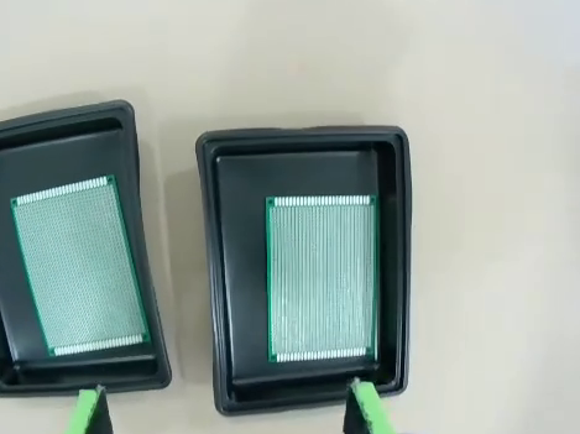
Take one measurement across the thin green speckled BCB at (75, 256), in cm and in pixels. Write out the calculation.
Actual size ~ 11.8 cm
Edges: (60, 187), (97, 349)
Size in the image = sqrt((97 - 60)**2 + (349 - 187)**2) = 166 px
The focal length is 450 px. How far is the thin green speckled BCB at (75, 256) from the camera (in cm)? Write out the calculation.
Distance from the camera = focal length * actual size / size in the image = 450 * 11.8 / 166 = 32.0 cm
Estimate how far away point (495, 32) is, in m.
0.289
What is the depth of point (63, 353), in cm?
31.0
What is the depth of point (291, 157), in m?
0.297
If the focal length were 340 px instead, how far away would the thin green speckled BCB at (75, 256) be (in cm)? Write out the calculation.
Distance from the camera = focal length * actual size / size in the image = 340 * 11.8 / 166 = 24.2 cm
